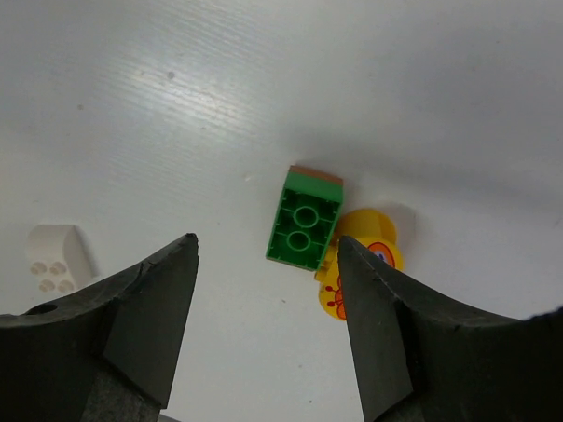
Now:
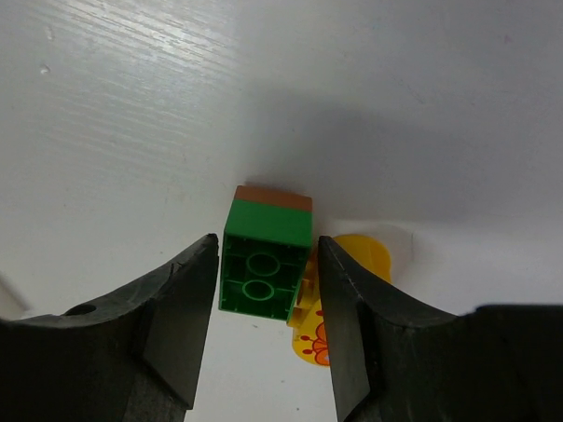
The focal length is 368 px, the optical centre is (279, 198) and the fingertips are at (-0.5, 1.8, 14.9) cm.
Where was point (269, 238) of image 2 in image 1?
[314, 194]
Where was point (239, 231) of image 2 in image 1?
[293, 187]
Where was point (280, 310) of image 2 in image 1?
[312, 260]
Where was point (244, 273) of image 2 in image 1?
[289, 225]
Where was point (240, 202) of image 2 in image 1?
[293, 173]
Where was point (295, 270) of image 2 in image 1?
[327, 225]
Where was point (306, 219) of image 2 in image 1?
[339, 190]
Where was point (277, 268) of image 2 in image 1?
[315, 221]
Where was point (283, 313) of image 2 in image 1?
[315, 263]
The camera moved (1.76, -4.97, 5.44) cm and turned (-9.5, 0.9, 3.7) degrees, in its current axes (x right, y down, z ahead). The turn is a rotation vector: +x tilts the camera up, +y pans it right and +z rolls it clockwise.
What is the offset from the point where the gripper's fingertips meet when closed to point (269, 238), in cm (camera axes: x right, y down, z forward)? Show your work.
Match in image 1: (314, 194)
Lens distortion: small
Without the rotation = (314, 194) rotated by (9.5, -0.9, -3.7) degrees = (306, 130)
Disparity in y = 130 - 238 = -108 px
Pixels from centre = 130 - 198 = -68 px
Depth = (focal length * move down - pixels from centre * move ahead) / disparity = (368 * (-4.97) - (-68) * 5.44) / (-108) = (-1828.96 - (-369.92)) / (-108) = -1459.04 / (-108) = 13.5 cm
Right of the camera = (x - centre x) * depth / focal length = (269 - 279) * 13.5 / 368 = -0.4 cm
Down from the camera = (y - centre y) * depth / focal length = (238 - 198) * 13.5 / 368 = 1.5 cm
Offset = (right, down, depth) - fingertips = (-0.4, 1.5, 13.5) - (-0.5, 1.8, 14.9) = (0.1, -0.3, -1.4) cm
Between the fingers? maybe
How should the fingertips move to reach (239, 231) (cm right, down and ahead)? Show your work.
Match in image 1: (293, 187)
Lens distortion: small
Without the rotation = (293, 187) rotated by (9.5, -0.9, -3.7) degrees = (285, 124)
Disparity in y = 124 - 231 = -107 px
Pixels from centre = 124 - 198 = -74 px
Depth = (focal length * move down - pixels from centre * move ahead) / disparity = (368 * (-4.97) - (-74) * 5.44) / (-107) = (-1828.96 - (-402.56)) / (-107) = -1426.4 / (-107) = 13.3 cm
Right of the camera = (x - centre x) * depth / focal length = (239 - 279) * 13.3 / 368 = -1.4 cm
Down from the camera = (y - centre y) * depth / focal length = (231 - 198) * 13.3 / 368 = 1.2 cm
Offset = (right, down, depth) - fingertips = (-1.4, 1.2, 13.3) - (-0.5, 1.8, 14.9) = (-0.9, -0.6, -1.6) cm
Between the fingers? maybe
